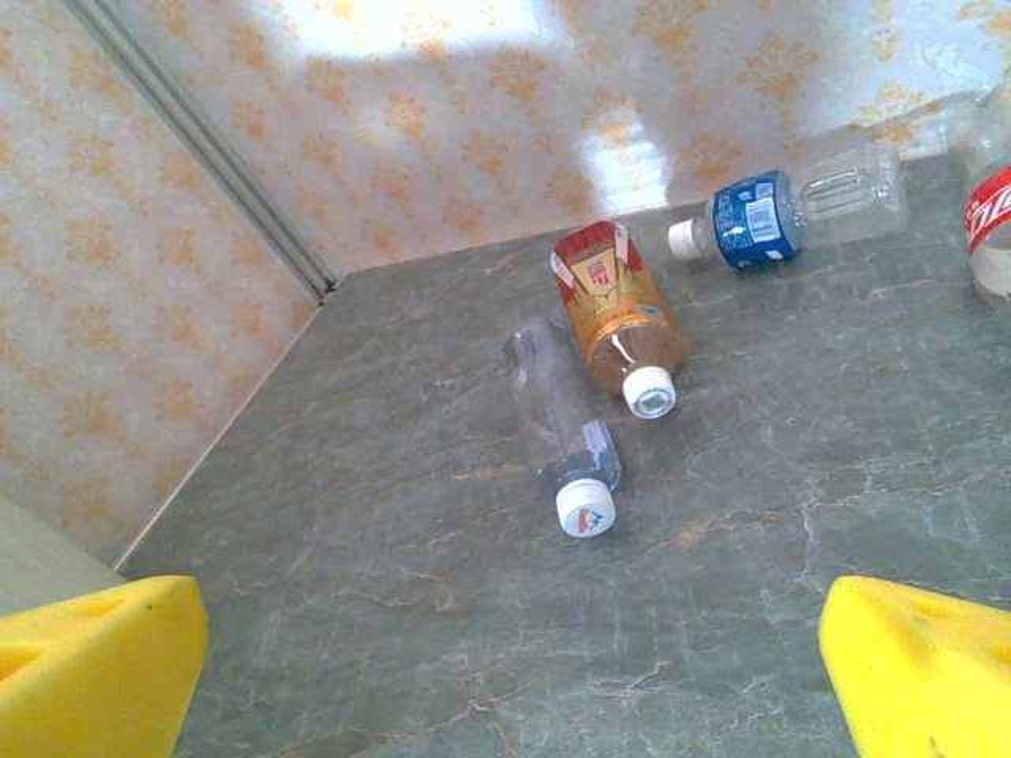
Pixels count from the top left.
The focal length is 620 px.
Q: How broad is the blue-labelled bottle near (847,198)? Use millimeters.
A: Around 58 millimeters.
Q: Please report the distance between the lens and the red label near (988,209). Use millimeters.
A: Around 339 millimeters.
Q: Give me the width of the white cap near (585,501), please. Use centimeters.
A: Around 3.2 centimeters.
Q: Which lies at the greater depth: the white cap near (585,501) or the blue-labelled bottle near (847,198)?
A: The blue-labelled bottle.
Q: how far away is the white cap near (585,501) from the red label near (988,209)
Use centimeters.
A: Around 27.6 centimeters.
